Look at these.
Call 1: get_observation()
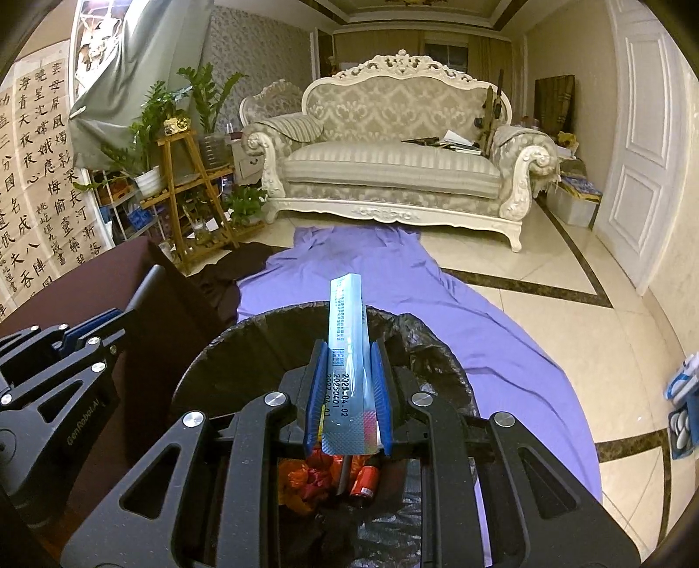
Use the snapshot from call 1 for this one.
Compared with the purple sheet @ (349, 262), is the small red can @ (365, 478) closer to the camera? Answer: yes
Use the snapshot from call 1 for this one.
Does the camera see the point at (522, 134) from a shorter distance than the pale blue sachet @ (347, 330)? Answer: no
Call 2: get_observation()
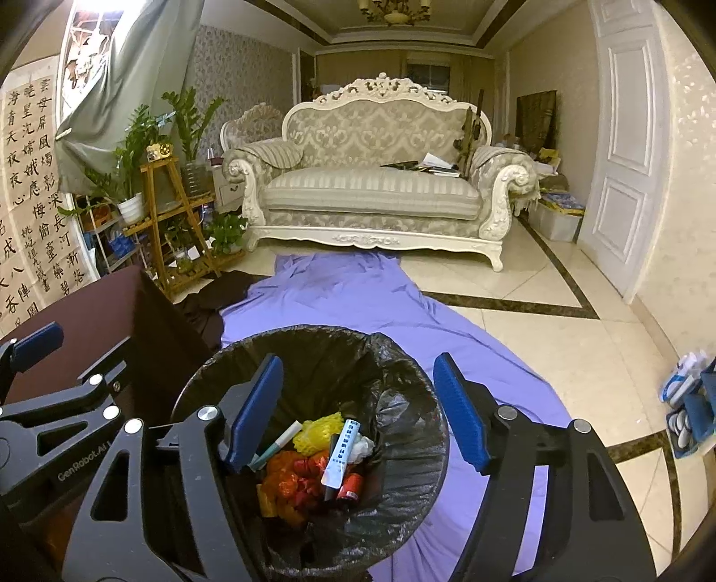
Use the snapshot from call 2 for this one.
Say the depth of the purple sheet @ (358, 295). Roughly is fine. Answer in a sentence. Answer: Looking through the camera, the purple sheet @ (358, 295) is about 1302mm away.
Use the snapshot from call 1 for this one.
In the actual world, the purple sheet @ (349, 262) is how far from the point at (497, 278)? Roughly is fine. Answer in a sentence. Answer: Between the purple sheet @ (349, 262) and the point at (497, 278), the distance is 736mm.
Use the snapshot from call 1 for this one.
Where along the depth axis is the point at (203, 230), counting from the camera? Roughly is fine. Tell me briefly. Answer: Measured from the camera, the point at (203, 230) is 1392mm away.
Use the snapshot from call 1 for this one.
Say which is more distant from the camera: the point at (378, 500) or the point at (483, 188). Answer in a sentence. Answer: Given the point at (378, 500) and the point at (483, 188), the farther one from the lens is the point at (483, 188).
